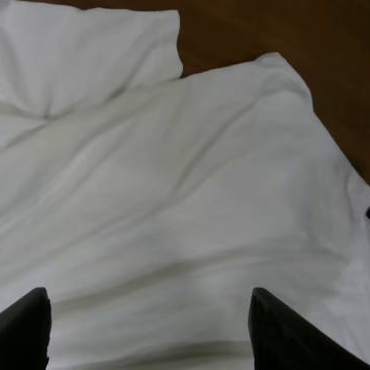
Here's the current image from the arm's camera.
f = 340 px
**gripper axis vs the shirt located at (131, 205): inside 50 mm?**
no

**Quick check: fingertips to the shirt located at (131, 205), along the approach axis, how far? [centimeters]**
19.3 cm

